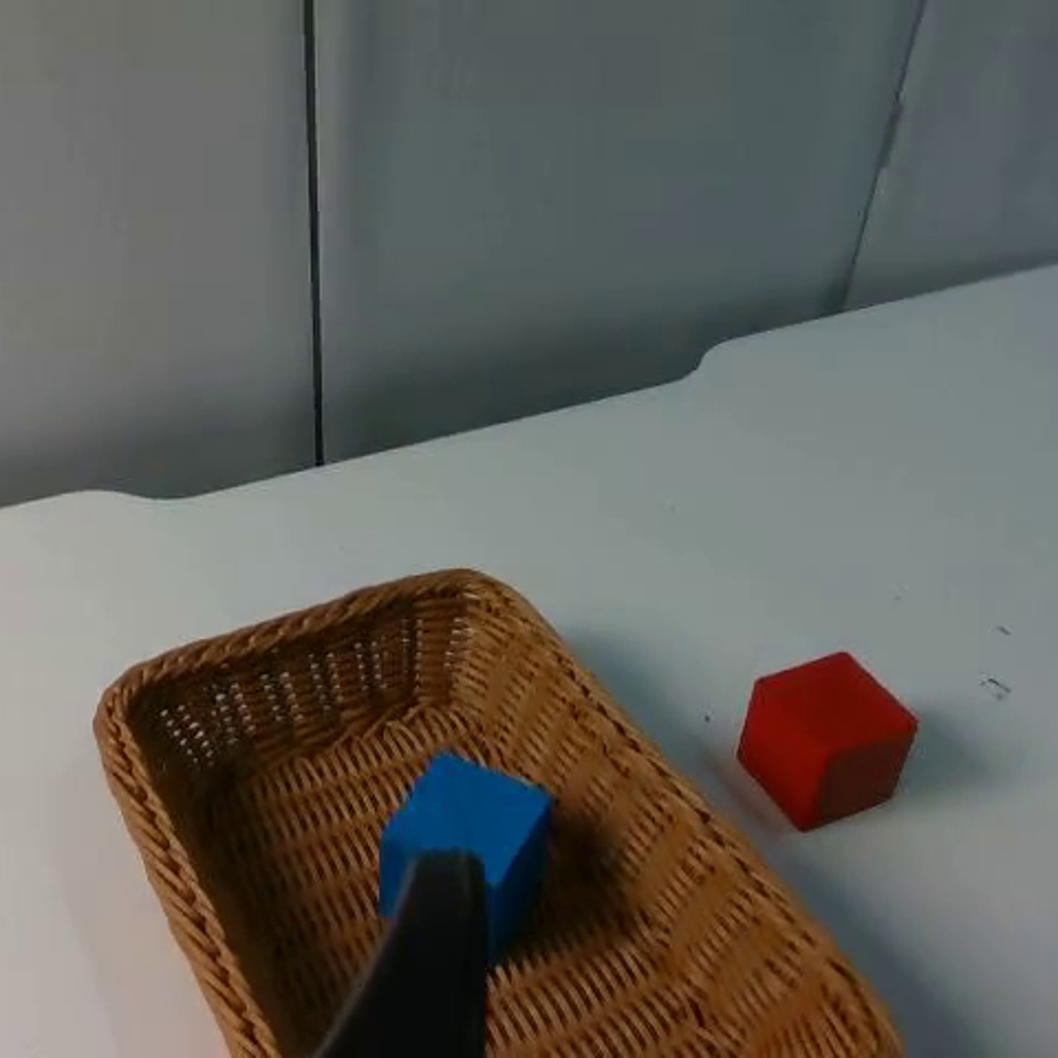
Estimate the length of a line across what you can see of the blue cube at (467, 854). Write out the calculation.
True size: about 6.5 cm
Edge pixels: (390, 819), (536, 886)
Apparent size = sqrt((536 - 390)^2 + (886 - 819)^2) = 161 px
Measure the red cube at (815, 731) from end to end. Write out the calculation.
True size: about 7.6 cm
Edge pixels: (761, 677), (883, 799)
Apparent size = sqrt((883 - 761)^2 + (799 - 677)^2) = 173 px
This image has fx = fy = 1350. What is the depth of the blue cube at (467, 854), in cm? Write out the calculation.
Depth = focal length * true size / apparent size = 1350 * 6.5 / 161 = 54.5 cm
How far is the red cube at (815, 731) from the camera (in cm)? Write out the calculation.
Depth = focal length * true size / apparent size = 1350 * 7.6 / 173 = 59.3 cm
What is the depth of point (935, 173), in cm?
93.6
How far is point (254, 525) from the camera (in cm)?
75.2
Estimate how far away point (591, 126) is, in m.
0.79
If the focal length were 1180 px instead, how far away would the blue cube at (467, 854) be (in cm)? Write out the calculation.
Depth = focal length * true size / apparent size = 1180 * 6.5 / 161 = 47.6 cm
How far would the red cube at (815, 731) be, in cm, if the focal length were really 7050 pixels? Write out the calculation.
Depth = focal length * true size / apparent size = 7050 * 7.6 / 173 = 309.7 cm
